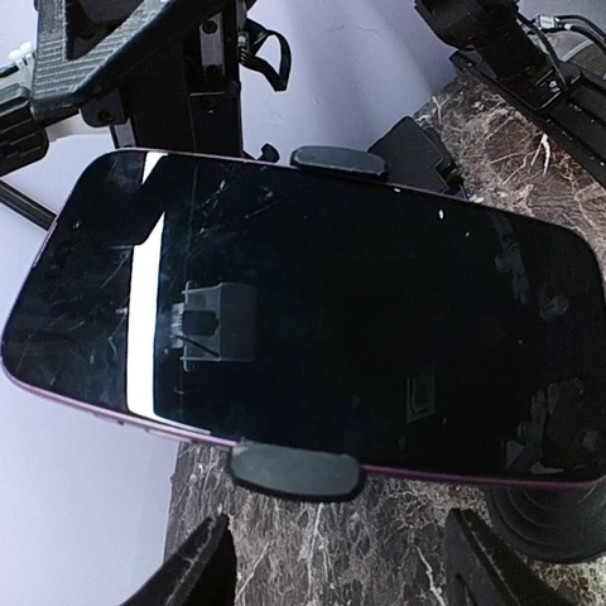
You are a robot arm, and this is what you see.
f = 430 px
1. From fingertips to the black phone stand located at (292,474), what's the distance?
3.3 cm.
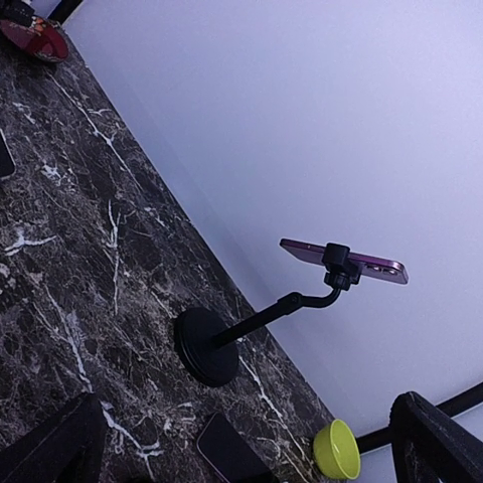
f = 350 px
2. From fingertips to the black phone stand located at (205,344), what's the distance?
34.5 cm.
